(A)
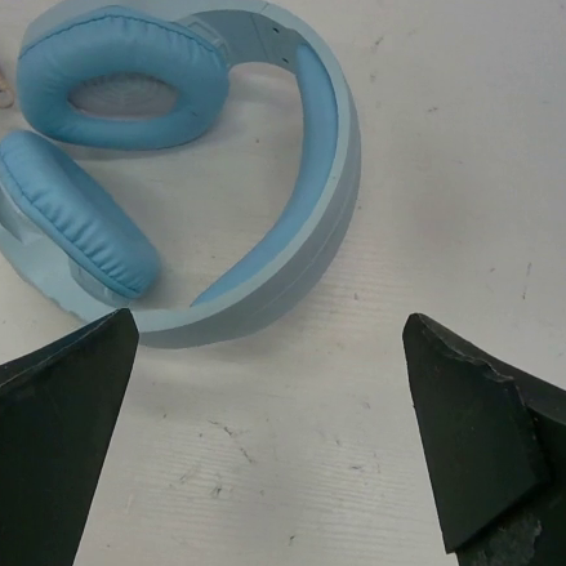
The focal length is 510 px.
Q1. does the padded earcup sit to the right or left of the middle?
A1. left

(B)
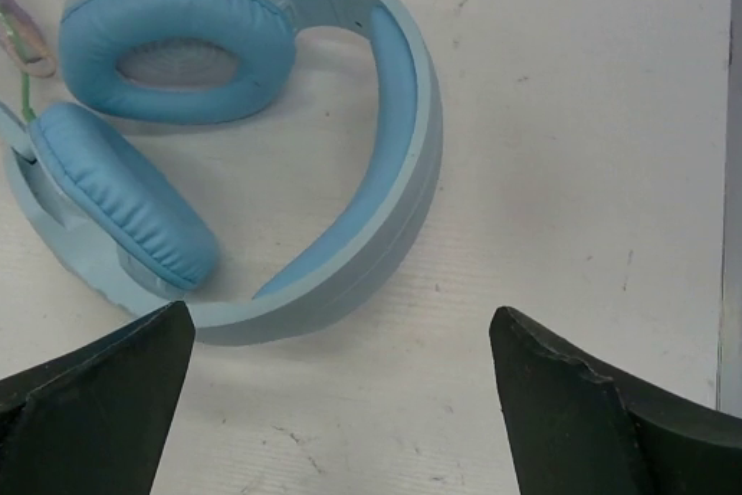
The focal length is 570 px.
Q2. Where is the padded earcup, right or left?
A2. left

